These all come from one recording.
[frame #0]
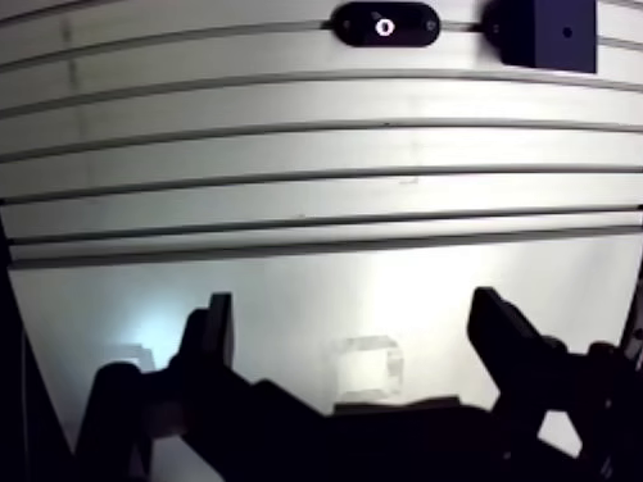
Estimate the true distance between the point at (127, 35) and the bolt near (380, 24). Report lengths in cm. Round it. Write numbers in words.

Twenty-four centimetres

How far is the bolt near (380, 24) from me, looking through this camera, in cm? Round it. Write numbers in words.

Forty centimetres

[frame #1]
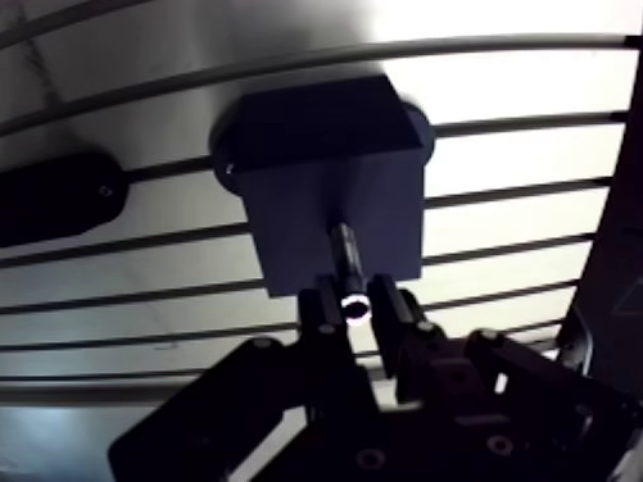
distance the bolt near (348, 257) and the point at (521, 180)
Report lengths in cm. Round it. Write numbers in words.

Sixteen centimetres

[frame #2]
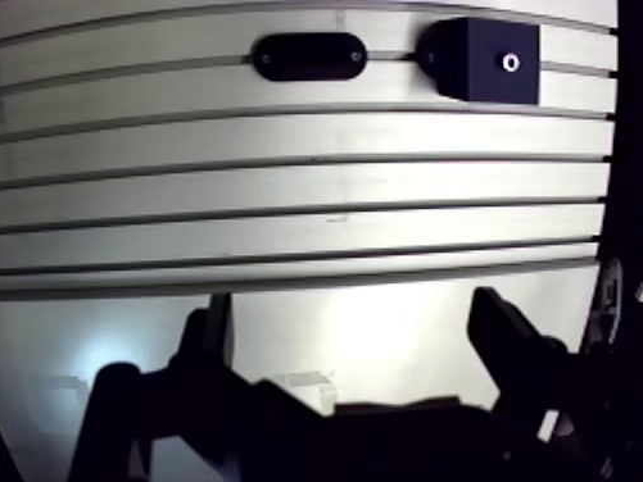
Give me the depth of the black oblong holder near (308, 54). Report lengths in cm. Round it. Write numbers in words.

Forty-two centimetres

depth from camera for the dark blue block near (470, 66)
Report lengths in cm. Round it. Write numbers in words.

Thirty-nine centimetres

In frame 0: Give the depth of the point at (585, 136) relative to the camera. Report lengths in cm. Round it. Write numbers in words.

Fifty centimetres

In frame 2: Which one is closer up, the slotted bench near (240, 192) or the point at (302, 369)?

The slotted bench near (240, 192)

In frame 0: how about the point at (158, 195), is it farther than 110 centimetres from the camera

No

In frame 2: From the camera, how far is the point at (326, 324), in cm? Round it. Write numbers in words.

Fifty-three centimetres

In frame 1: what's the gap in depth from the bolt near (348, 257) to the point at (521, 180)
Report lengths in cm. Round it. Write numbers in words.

Ten centimetres

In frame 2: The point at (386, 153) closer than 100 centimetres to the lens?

Yes

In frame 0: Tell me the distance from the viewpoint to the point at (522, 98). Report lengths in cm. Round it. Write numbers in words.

Forty-eight centimetres

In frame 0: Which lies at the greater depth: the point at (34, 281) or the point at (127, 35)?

The point at (34, 281)

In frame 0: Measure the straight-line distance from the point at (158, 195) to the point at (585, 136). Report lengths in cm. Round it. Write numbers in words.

Forty-eight centimetres

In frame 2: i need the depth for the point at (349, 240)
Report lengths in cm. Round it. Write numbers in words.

Fifty-one centimetres

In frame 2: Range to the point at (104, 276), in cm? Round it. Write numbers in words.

Forty-nine centimetres

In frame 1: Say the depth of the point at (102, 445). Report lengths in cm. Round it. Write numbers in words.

Forty-seven centimetres

